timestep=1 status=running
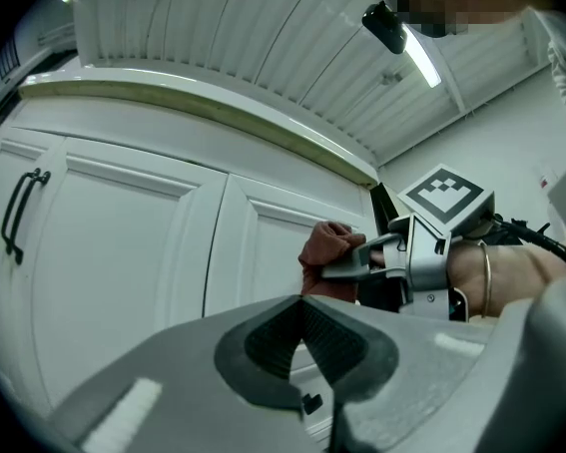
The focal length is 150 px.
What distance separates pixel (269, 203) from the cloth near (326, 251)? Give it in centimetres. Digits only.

11.0

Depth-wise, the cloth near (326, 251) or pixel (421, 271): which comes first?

pixel (421, 271)

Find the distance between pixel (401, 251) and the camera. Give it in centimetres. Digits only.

11.0

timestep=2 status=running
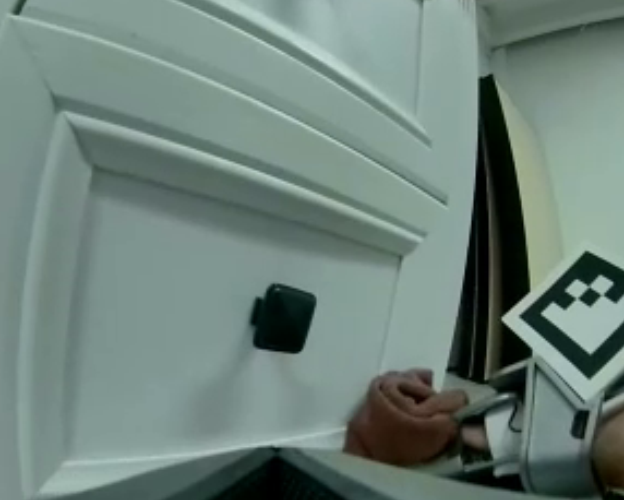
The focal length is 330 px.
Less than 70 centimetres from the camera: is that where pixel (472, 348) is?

No.

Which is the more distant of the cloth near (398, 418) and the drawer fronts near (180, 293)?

cloth

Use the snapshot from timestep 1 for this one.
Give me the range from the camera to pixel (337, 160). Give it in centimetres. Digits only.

28.8

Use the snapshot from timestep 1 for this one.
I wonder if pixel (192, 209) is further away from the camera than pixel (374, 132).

No.

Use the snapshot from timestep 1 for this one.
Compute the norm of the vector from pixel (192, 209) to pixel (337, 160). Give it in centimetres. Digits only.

28.2

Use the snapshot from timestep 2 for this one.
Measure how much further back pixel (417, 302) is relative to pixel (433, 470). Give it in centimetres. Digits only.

8.8

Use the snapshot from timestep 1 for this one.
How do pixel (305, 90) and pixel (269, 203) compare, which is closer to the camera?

pixel (269, 203)

